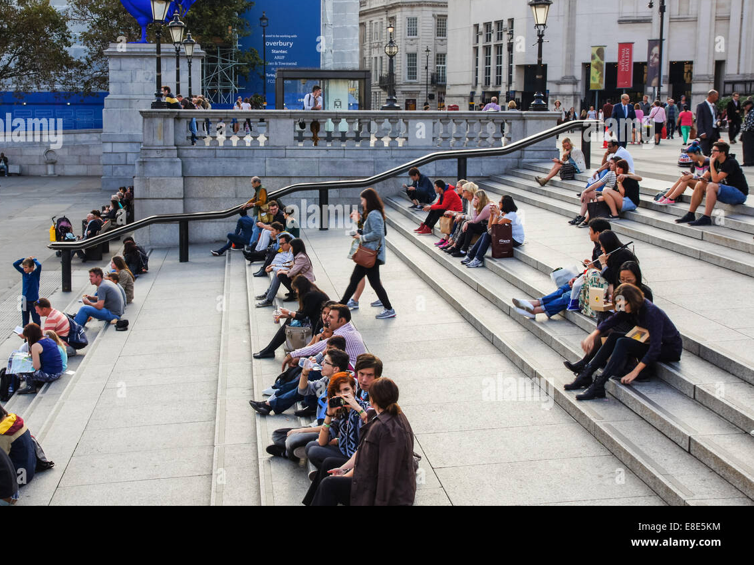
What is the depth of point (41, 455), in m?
7.840
